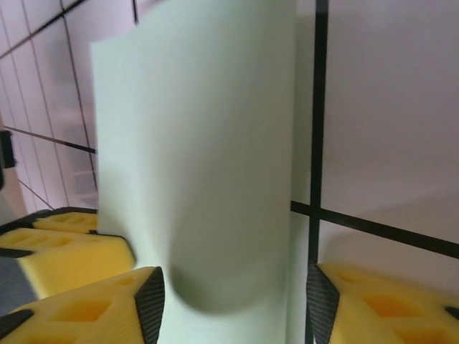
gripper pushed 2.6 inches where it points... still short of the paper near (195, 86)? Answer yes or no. no
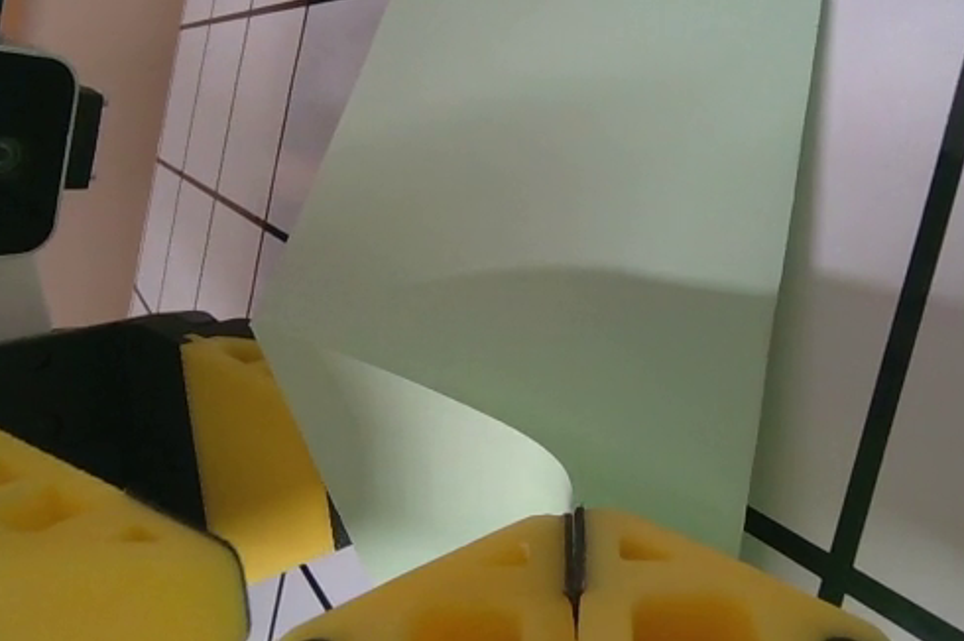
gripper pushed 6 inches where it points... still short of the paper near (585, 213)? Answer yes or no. no
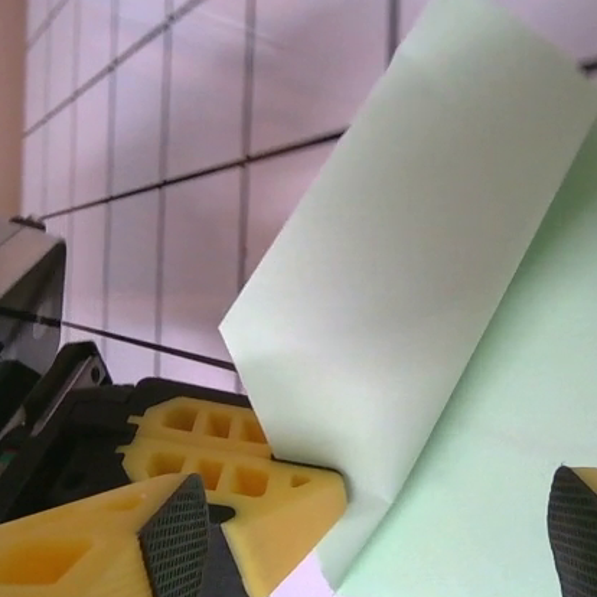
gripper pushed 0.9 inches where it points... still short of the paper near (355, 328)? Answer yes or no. yes
